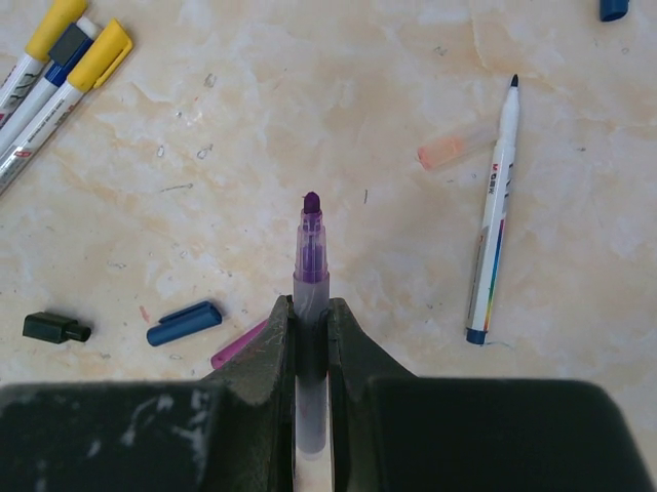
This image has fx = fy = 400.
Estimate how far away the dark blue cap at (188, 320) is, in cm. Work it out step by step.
Real size ~ 4.2 cm
Edges: (147, 336), (217, 310)
Size in pixels = sqrt((217 - 147)**2 + (336 - 310)**2) = 75 px
Distance from the camera = focal length * real size / size in pixels = 400 * 4.2 / 75 = 22.4 cm
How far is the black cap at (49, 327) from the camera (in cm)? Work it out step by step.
Real size ~ 3.5 cm
Edges: (25, 321), (89, 337)
Size in pixels = sqrt((89 - 25)**2 + (337 - 321)**2) = 66 px
Distance from the camera = focal length * real size / size in pixels = 400 * 3.5 / 66 = 21.2 cm
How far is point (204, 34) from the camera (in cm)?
21.5
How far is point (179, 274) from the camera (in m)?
0.224
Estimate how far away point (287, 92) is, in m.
0.213
